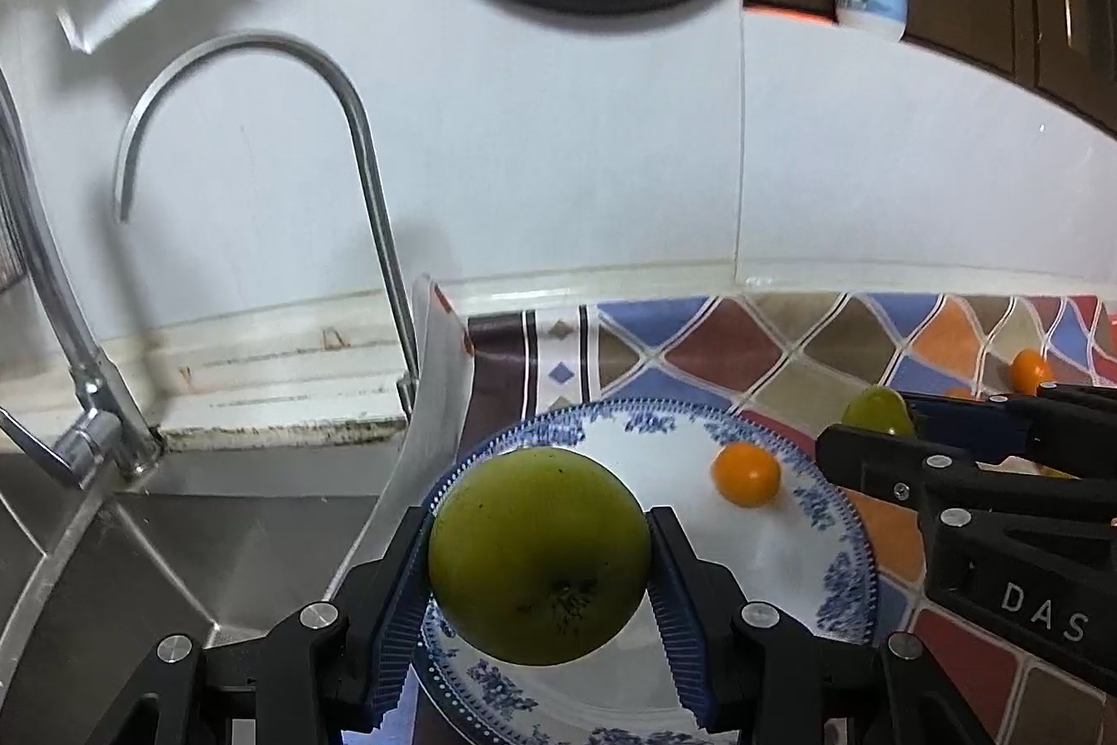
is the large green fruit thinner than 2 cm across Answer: no
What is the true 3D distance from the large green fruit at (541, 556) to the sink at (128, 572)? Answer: roughly 34.6 cm
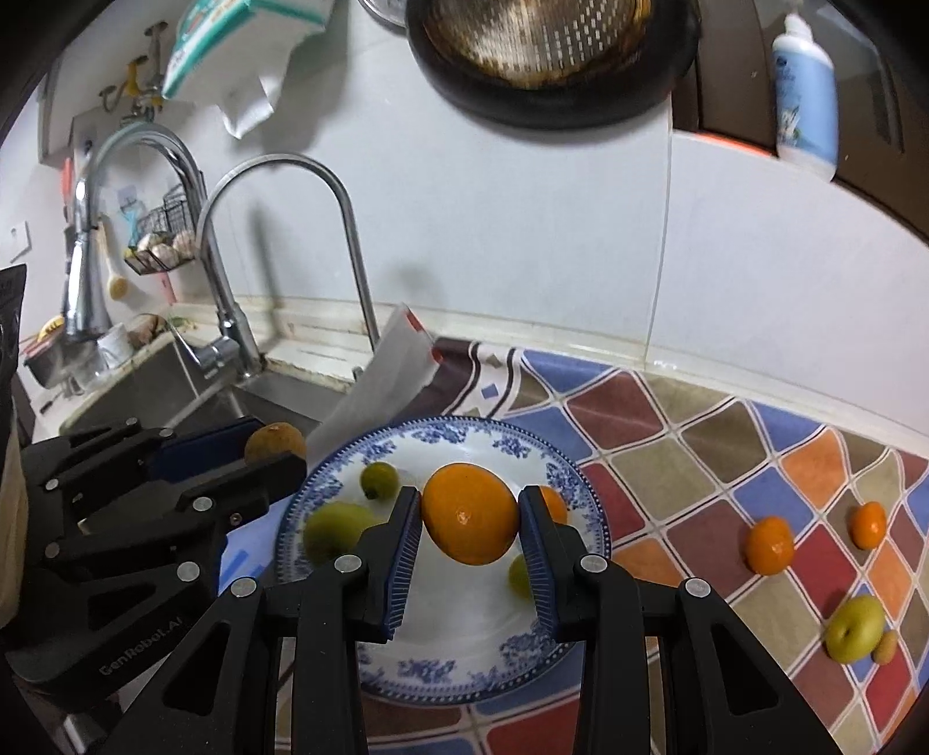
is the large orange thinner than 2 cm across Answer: no
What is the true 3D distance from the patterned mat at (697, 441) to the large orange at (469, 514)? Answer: roughly 25.4 cm
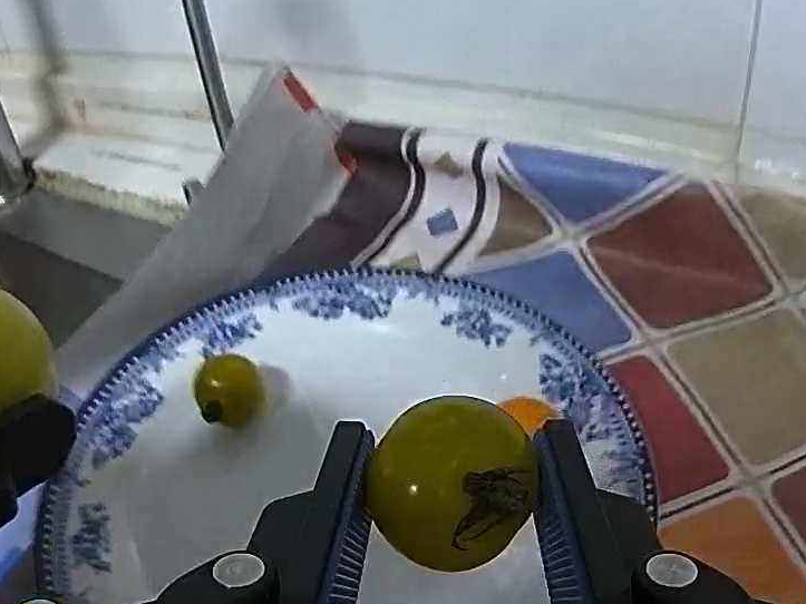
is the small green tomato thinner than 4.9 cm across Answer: yes
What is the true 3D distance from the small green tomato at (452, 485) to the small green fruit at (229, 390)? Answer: roughly 16.1 cm
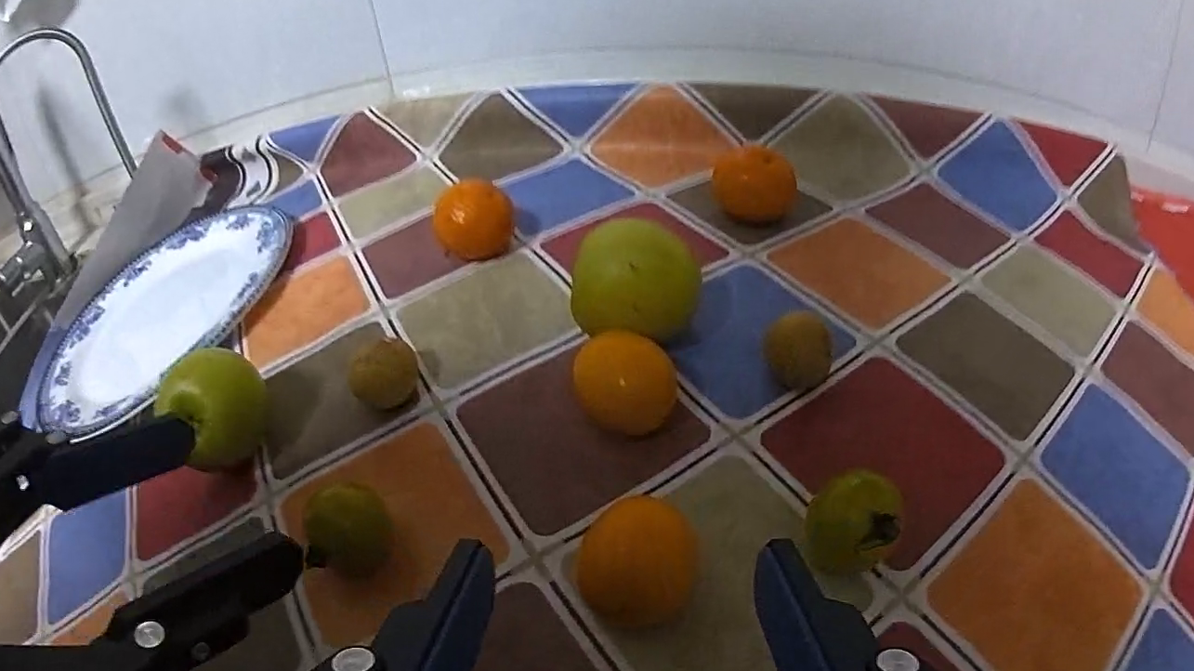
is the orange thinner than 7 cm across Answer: yes
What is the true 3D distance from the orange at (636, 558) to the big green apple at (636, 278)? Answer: roughly 9.6 cm
